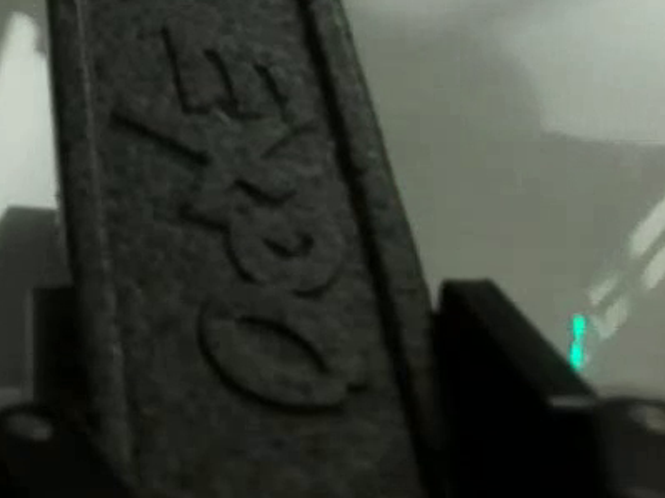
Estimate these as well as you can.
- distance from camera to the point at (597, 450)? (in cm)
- Approx. 13.1 cm.
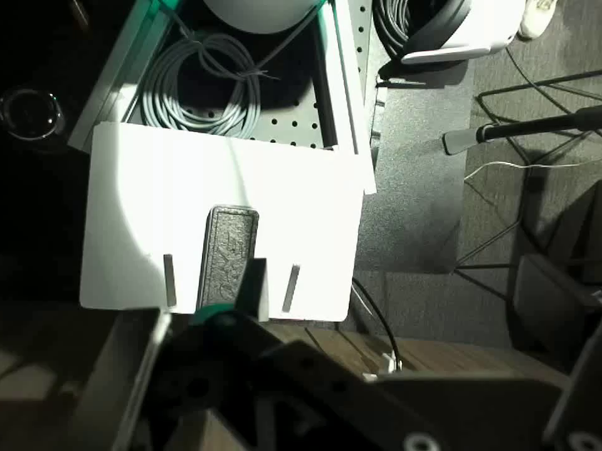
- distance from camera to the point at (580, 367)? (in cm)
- Approx. 9.0 cm.
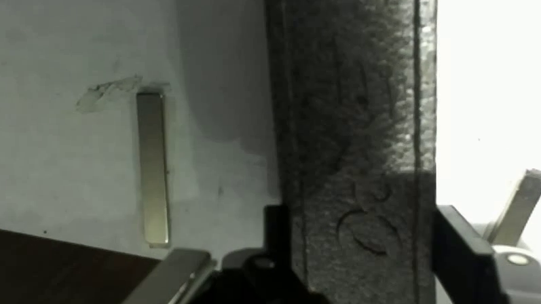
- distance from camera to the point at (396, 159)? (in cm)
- Approx. 15.7 cm.
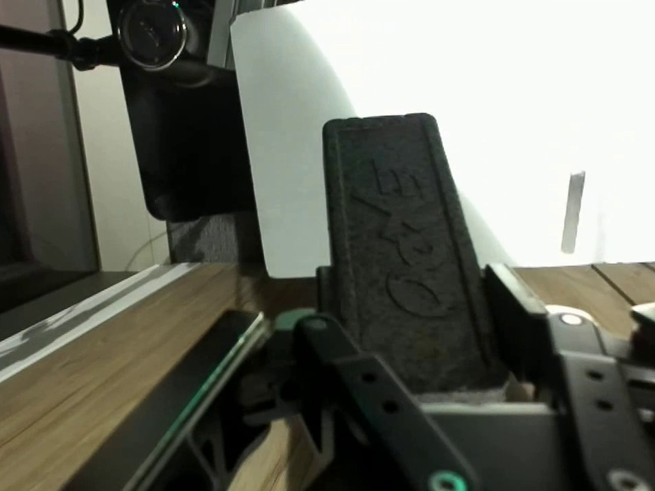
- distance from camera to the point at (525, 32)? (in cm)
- Approx. 32.5 cm.
